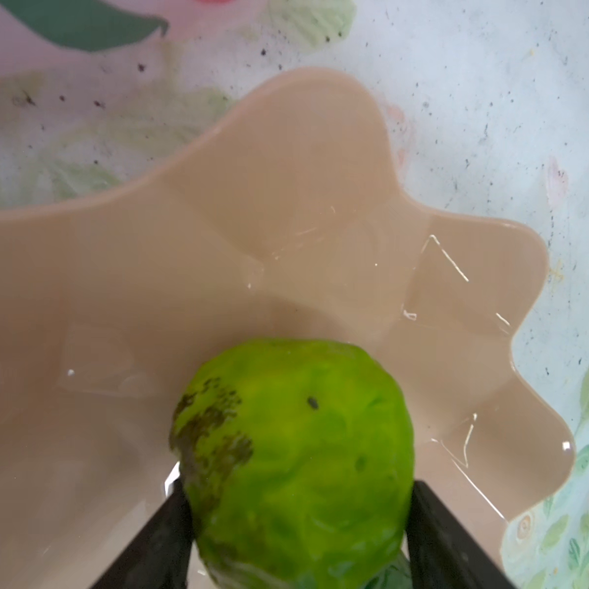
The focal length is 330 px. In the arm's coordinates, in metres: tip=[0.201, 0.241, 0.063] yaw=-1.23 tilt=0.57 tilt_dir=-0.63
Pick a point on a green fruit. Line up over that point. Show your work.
Green fruit: at (292, 432)
Spot straight below the gripper: (297, 501)
Offset right in the image ~ -0.008 m
Offset up in the image ~ 0.027 m
Image right, in the arm's axes = (cos(yaw), sin(yaw)) = (cos(-1.23), sin(-1.23)) = (0.334, -0.942)
Image up, in the arm's axes = (-sin(yaw), cos(yaw)) = (0.942, 0.334)
Move = offset right * image right + offset up * image up = -0.008 * (0.334, -0.942) + 0.027 * (0.942, 0.334) = (0.023, 0.017) m
Target = tip + move = (0.201, 0.241) + (0.023, 0.017) = (0.224, 0.258) m
Distance to move = sqrt(0.023**2 + 0.017**2) = 0.029 m
Already lined up (within 0.02 m)? 0.029 >= 0.02, so no
